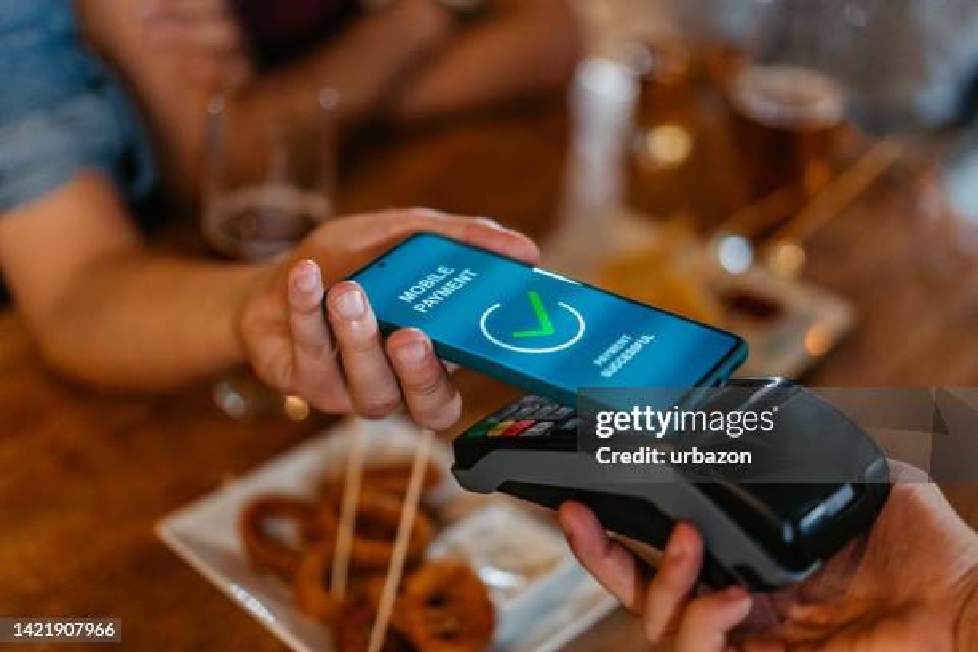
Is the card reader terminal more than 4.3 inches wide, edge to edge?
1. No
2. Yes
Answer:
1. No
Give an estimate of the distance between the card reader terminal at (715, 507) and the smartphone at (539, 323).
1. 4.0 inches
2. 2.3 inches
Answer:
1. 4.0 inches
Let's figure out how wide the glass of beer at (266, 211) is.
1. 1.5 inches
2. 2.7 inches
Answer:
2. 2.7 inches
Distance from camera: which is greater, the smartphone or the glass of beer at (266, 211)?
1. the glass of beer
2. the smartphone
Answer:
1. the glass of beer
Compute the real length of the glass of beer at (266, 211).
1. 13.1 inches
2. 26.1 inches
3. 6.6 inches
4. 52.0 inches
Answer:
3. 6.6 inches
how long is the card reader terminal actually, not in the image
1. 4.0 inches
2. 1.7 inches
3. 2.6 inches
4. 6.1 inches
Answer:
4. 6.1 inches
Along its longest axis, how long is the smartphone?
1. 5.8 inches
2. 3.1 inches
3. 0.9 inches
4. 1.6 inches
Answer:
1. 5.8 inches
